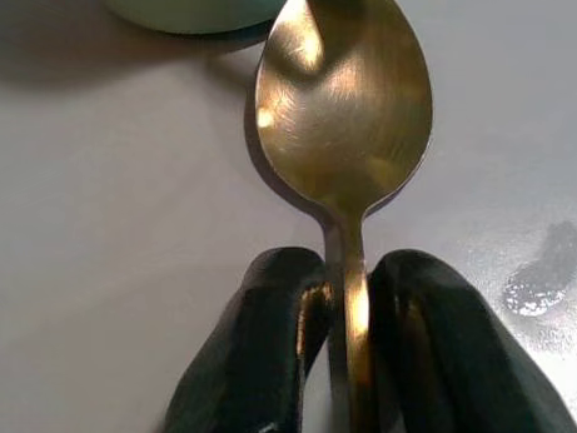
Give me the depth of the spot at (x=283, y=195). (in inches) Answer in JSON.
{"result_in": 5}
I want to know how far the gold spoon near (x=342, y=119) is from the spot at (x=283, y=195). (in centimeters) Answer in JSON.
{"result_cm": 2}
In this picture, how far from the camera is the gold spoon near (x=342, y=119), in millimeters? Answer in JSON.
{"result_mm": 116}
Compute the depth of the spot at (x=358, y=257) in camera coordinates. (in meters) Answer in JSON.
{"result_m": 0.10}
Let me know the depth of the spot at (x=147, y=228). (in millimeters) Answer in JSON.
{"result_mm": 115}
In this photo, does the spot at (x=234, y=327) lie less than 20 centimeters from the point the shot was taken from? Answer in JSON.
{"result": true}
